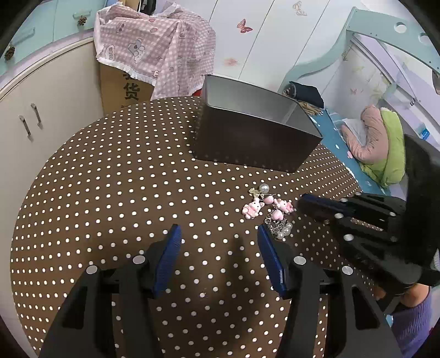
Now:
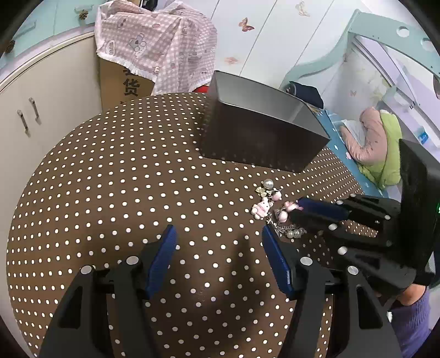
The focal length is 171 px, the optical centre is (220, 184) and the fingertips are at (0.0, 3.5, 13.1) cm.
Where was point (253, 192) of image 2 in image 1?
[244, 192]
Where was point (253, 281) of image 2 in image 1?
[246, 279]
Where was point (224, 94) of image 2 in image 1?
[214, 98]
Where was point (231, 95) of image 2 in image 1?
[222, 99]
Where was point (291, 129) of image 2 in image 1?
[282, 130]
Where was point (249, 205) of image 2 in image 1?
[240, 205]
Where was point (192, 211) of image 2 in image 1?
[185, 211]
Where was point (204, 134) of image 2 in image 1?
[196, 137]
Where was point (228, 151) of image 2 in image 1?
[220, 153]
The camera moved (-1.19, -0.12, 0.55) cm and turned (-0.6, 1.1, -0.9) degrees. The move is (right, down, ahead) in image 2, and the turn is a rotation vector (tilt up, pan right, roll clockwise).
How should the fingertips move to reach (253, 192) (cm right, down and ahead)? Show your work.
Same point in image 1: (244, 192)
Lens distortion: small
Corrected for the turn = (244, 192) rotated by (0.6, -1.1, 0.9) degrees = (241, 191)
Disparity in x = 241 − 253 = -12 px
Pixels from centre = 241 − 220 = 21 px
Depth = (focal length × move right − pixels from centre × move ahead) / disparity = (171 × (-1.19) − 21 × 0.55) / (-12) = (-203.49 − 11.55) / (-12) = -215.04 / (-12) = 17.9 cm
Right of the camera = (x − centre x) × depth / focal length = (253 − 220) × 17.9 / 171 = 3.5 cm
Down from the camera = (y − centre y) × depth / focal length = (192 − 184) × 17.9 / 171 = 0.8 cm
From the fingertips = (right, down, depth) − fingertips = (3.5, 0.8, 17.9) − (0.0, 3.5, 13.1) = (3.5, -2.7, 4.8) cm
Between the fingers? no
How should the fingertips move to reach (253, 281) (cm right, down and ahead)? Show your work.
Same point in image 1: (246, 279)
Lens distortion: too large to triangulate
Depth ≈ 12.3 cm
Right of the camera ≈ 2.7 cm
Down from the camera ≈ 8.0 cm
From the fingertips = (right, down, depth) − fingertips = (2.7, 8.0, 12.3) − (0.0, 3.5, 13.1) = (2.7, 4.5, -0.8) cm
Between the fingers? no
